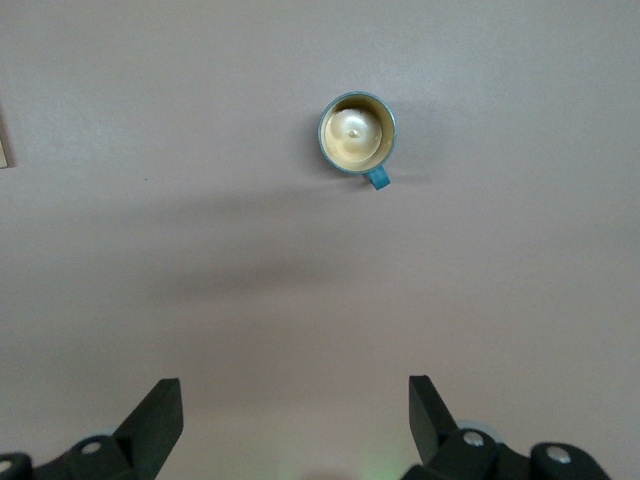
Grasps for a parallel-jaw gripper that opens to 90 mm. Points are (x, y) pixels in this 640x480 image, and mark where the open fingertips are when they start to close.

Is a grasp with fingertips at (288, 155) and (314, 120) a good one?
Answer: No

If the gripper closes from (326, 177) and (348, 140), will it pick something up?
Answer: Yes

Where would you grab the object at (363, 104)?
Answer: [[356, 180], [400, 121]]

